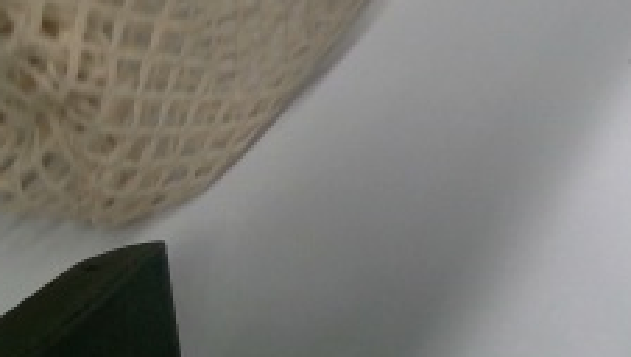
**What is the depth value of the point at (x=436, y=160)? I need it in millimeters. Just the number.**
121

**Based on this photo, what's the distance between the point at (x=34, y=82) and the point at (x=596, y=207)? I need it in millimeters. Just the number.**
96

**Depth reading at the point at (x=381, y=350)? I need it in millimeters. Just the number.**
101

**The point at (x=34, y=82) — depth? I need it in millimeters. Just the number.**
92

